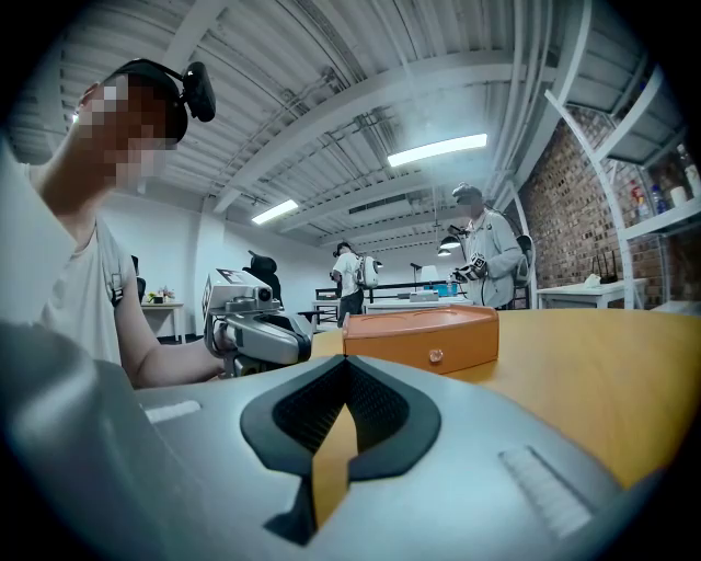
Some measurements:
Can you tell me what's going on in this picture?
In a white-ceilinged workroom, a person wearing a head-mounted device holds a gripper at a yellowish table with an orange box on it, while two other people stand in the background.
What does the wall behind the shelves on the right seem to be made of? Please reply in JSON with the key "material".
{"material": "brick"}
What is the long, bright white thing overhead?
It is a ceiling light.
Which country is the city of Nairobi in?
Nairobi is in Kenya.
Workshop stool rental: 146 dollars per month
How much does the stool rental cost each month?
146 dollars
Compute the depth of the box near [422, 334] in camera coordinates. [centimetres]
approximately 20.7 centimeters
